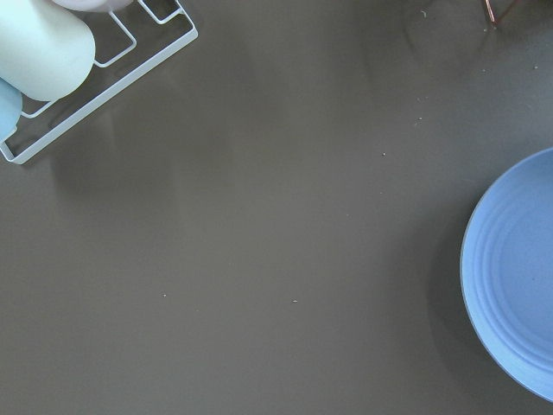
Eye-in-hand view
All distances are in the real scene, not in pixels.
Question: What's the length of the vector from pixel (346, 28) to pixel (79, 101)?
Answer: roughly 276 millimeters

Question: From this vantage point, how far off is pixel (309, 147)?
Answer: The depth is 388 millimeters.

Question: Please tell me the depth of pixel (143, 246) as seen from the camera.
Answer: About 388 millimeters from the camera.

Question: Estimate the distance from the camera to pixel (528, 130).
Answer: Pixel (528, 130) sits about 377 millimeters away.

Question: Pixel (79, 101) is how far from the camera?
Answer: Close to 404 millimeters.

Question: In this picture, how far from the camera is pixel (265, 379)?
Answer: Roughly 369 millimeters from the viewpoint.

